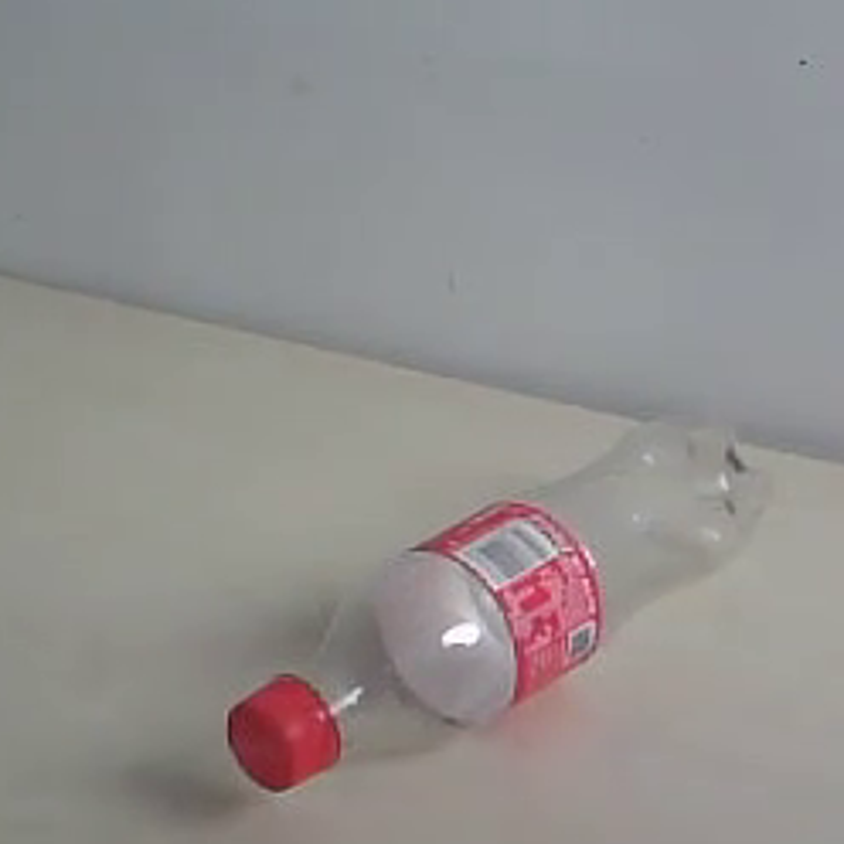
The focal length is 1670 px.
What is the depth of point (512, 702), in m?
0.545
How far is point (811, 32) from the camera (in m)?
0.668
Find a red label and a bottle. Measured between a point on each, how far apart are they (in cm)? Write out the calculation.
Red label: pixel (522, 556), depth ≈ 54.4 cm
Bottle: pixel (484, 614), depth ≈ 53.0 cm
Difference across the image ≈ 2.2 cm
Depth difference = 54.4 - 53.0 = 1.4 cm
Straight-line distance = √(difference across the image² + depth difference²) = √(2.2² + 1.4²) = 2.6 cm
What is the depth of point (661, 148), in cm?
71.9
